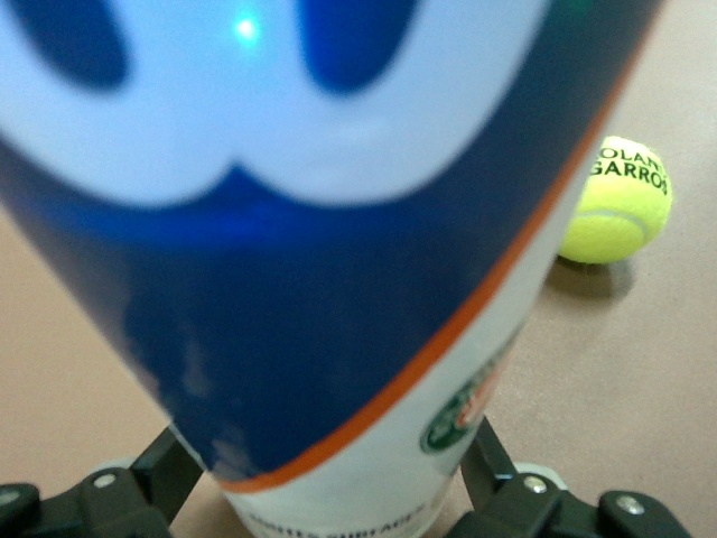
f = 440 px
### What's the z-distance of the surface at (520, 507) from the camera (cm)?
It's about 9.7 cm away.

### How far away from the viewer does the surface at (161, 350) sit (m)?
Estimated at 0.075 m.

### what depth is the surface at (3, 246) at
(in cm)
Close to 25.5 cm.

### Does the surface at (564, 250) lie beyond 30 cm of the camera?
Nope

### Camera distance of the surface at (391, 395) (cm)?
Roughly 7.7 cm from the viewpoint.

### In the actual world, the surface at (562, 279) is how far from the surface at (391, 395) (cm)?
Roughly 19.3 cm.

